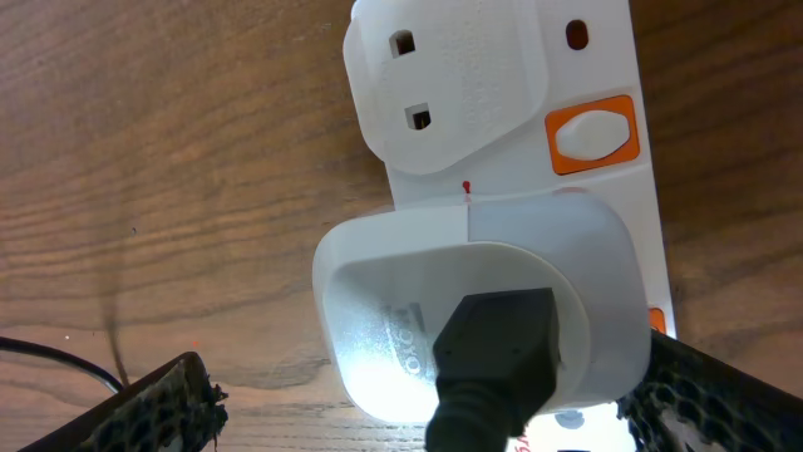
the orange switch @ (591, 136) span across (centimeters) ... 2.1
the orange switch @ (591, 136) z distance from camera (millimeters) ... 96
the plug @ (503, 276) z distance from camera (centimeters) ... 7.5
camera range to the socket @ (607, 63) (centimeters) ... 9.4
